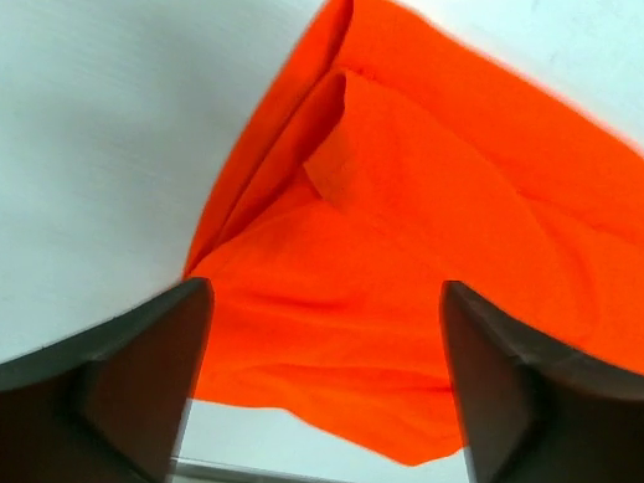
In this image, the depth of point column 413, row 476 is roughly 43.4 centimetres.
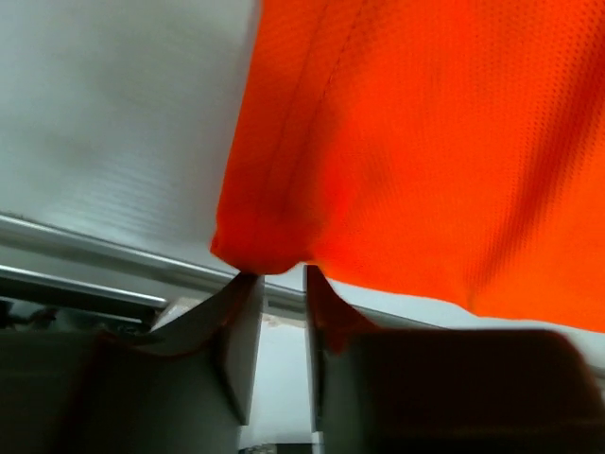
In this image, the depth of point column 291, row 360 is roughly 28.2 centimetres.
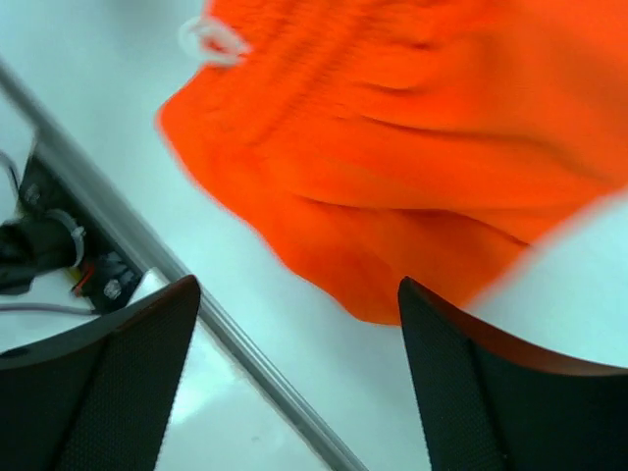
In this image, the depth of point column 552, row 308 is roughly 23.0 centimetres.
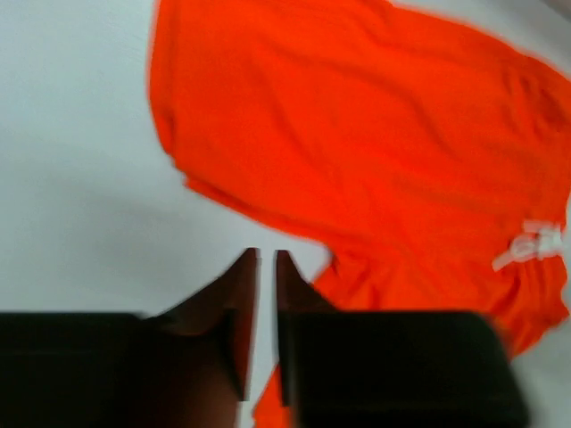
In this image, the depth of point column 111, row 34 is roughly 29.4 centimetres.
